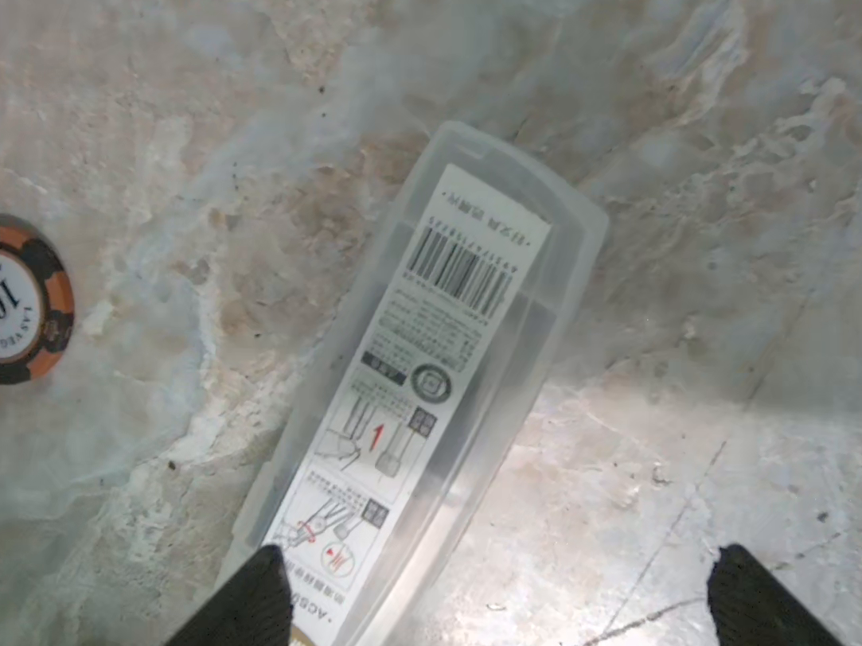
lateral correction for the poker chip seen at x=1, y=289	left
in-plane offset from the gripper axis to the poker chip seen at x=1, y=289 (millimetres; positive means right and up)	(-131, 20)
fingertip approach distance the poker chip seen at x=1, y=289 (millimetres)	62
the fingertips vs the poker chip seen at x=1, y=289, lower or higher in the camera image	lower
